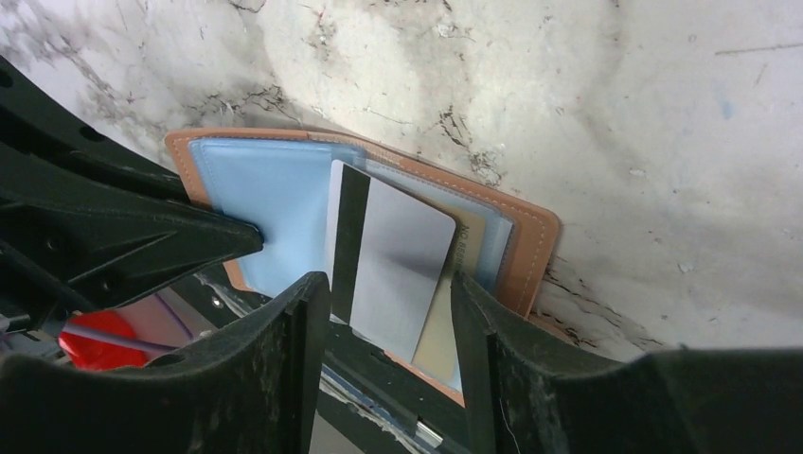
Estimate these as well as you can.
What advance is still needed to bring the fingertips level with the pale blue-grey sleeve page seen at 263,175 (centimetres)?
About 4.5 cm
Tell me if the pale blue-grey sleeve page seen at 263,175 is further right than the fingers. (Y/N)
N
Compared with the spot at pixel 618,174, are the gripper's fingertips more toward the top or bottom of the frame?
Bottom
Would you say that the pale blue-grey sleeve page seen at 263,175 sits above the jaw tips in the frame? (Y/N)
Y
